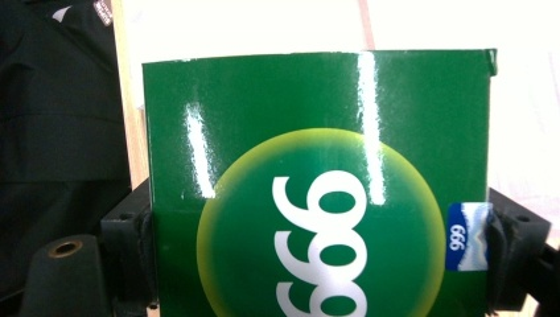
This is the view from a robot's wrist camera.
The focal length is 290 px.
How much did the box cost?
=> Can't tell from the photo
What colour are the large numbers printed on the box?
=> White
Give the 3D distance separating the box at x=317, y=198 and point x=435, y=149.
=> About 2.9 centimeters
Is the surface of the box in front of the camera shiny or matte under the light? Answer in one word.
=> Shiny
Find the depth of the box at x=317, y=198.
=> About 6.6 centimeters
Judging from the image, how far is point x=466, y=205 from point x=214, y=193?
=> About 5.9 centimeters
